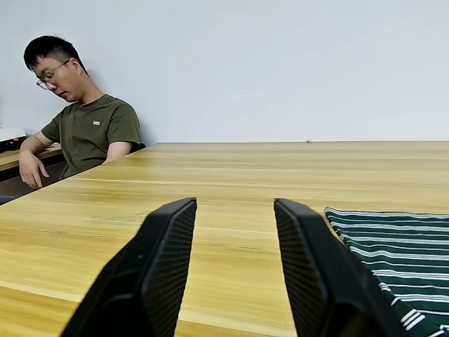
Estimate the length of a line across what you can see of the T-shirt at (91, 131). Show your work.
Real size ≈ 34.3 cm
Edge pixels: (61, 145), (135, 113)
Size in the image = √((135 − 61)² + (145 − 113)²) = 81 px
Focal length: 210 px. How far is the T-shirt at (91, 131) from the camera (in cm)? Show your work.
Distance = focal length × real size ÷ size in the image = 210 × 34.3 ÷ 81 = 88.9 cm
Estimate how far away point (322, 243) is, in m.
0.063
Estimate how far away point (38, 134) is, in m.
0.942
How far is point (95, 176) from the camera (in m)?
0.589
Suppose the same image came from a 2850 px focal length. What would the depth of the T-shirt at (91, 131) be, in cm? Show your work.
Distance = focal length × real size ÷ size in the image = 2850 × 34.3 ÷ 81 = 1206.9 cm
